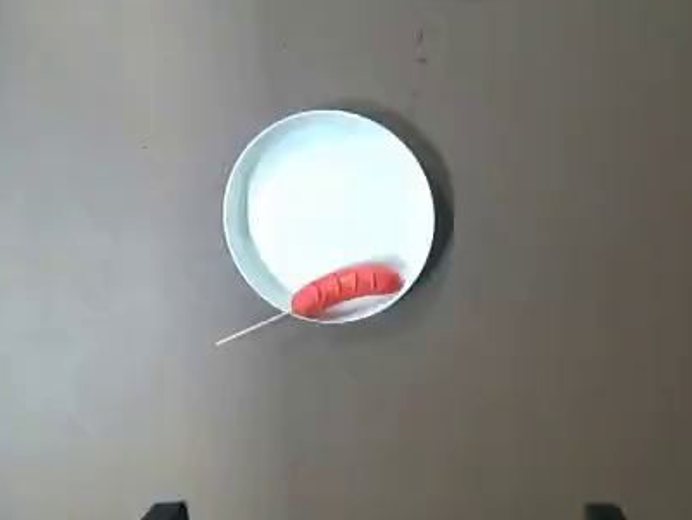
Quick sanity check: the surface at (270, 87) more than 1 metre out from the camera?
1. No 2. Yes
1
Distance of the plate at (328, 197) from camera < 0.4 metres?
1. No 2. Yes
1
How far back from the lens is the surface at (80, 513)?
1. 1.298 metres 2. 0.697 metres 3. 2.417 metres
2
distance from camera to the surface at (21, 429)?
1. 0.234 metres 2. 0.336 metres 3. 0.482 metres 4. 0.692 metres
4
From where this photo was taken, how far away is the surface at (285, 372)?
1. 0.636 metres 2. 0.301 metres
1
What distance is the surface at (449, 489) from the camera at?
1. 1.186 metres 2. 0.174 metres 3. 0.330 metres 4. 0.625 metres
4
How far does the camera sit from the surface at (599, 178)?
1. 0.558 metres 2. 0.360 metres
1
